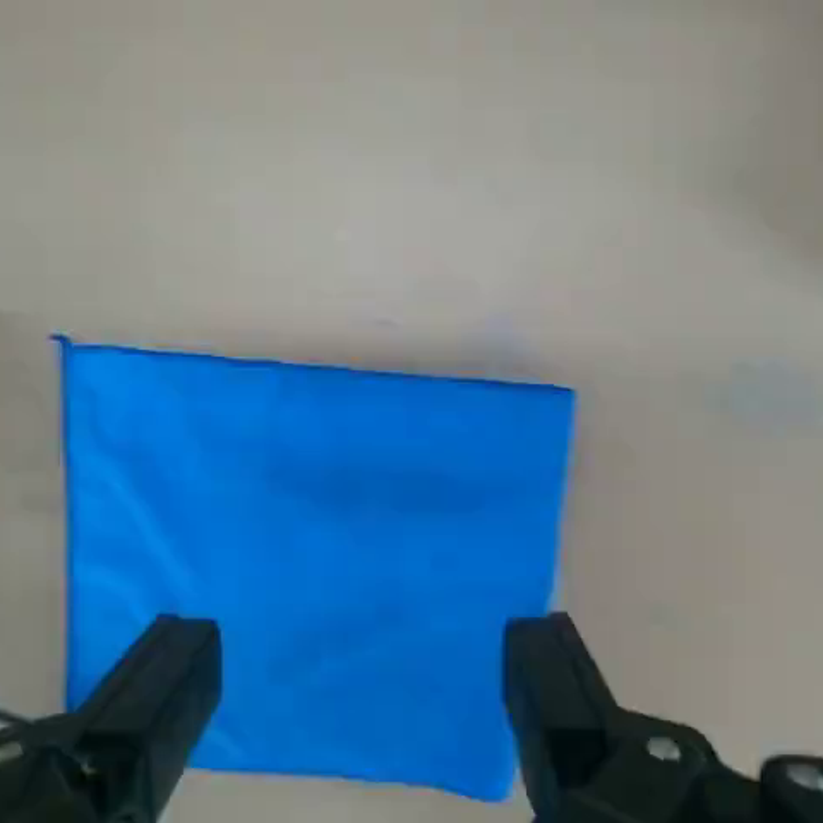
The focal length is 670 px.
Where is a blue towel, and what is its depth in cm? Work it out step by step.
Location: (359, 522)
Edge pixels: (70, 550), (549, 596)
Apparent span = √((549 − 70)² + (596 − 550)²) = 481 px
True span ≈ 37.8 cm
Distance from the camera = focal length × true span / apparent span = 670 × 37.8 / 481 = 52.7 cm
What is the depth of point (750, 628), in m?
0.55
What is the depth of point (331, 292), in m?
0.49
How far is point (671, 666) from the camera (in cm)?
55.3
